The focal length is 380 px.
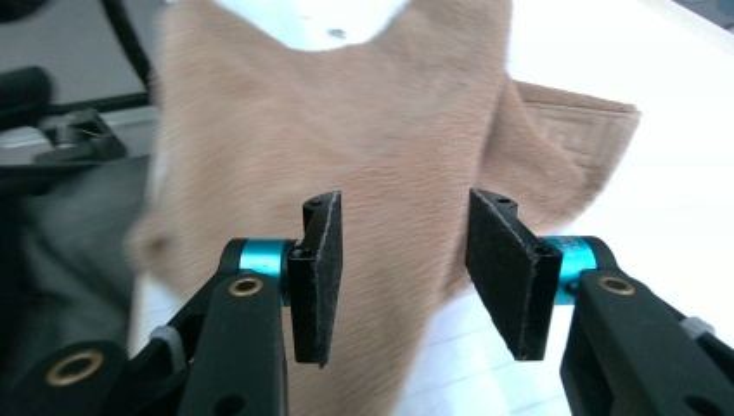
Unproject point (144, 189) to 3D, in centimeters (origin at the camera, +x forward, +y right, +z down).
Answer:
(35.5, -21.0, -1.7)

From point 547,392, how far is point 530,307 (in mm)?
127

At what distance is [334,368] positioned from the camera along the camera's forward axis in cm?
17.4

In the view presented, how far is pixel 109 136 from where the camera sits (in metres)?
1.169

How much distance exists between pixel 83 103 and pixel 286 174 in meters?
1.382

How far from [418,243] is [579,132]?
0.440ft

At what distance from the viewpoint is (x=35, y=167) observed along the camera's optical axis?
352 millimetres

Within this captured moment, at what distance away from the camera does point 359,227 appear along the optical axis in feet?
0.650

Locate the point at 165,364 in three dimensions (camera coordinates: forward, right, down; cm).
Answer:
(6.0, -3.2, 2.5)

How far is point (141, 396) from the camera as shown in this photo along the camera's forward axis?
52 mm

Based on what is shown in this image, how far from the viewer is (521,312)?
77 millimetres

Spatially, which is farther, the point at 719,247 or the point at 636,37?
the point at 636,37

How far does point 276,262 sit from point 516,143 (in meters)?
0.199

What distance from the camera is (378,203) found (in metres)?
0.203

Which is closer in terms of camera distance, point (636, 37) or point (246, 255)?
point (246, 255)

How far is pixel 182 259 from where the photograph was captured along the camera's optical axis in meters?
0.202

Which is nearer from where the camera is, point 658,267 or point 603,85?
point 658,267
